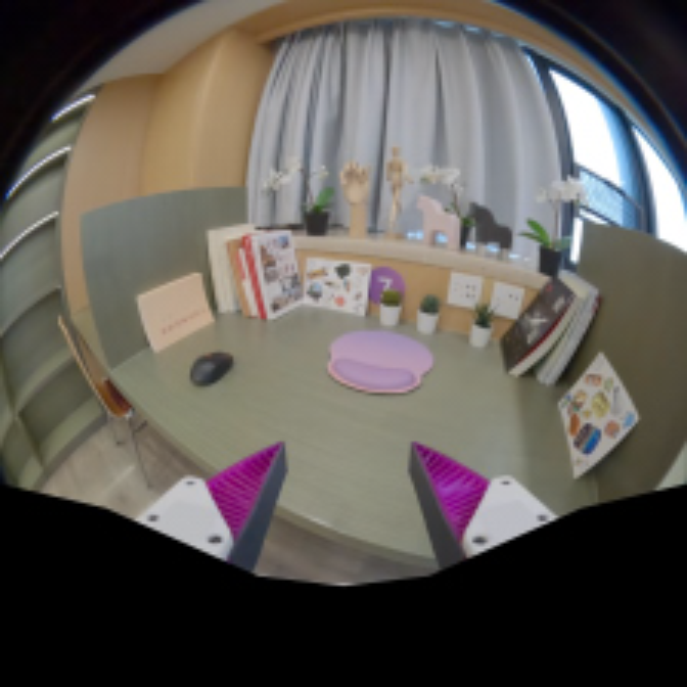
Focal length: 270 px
Report the depth value at the surface at (x=320, y=200). Roughly 793 mm from the viewpoint.
The surface at (x=148, y=191) and the surface at (x=433, y=332): distance? Somewhere around 1590 mm.
Work out how far the surface at (x=148, y=191) is from the camera's viewpoint. It's about 992 mm away.
I need to know which is nearer the camera, the surface at (x=139, y=203) or the surface at (x=280, y=510). The surface at (x=280, y=510) is closest.
Which is further off, the surface at (x=188, y=522) or the surface at (x=308, y=326)? The surface at (x=308, y=326) is deeper.
From where this photo was taken, how far away is the surface at (x=433, y=332)? It's 696 mm away.
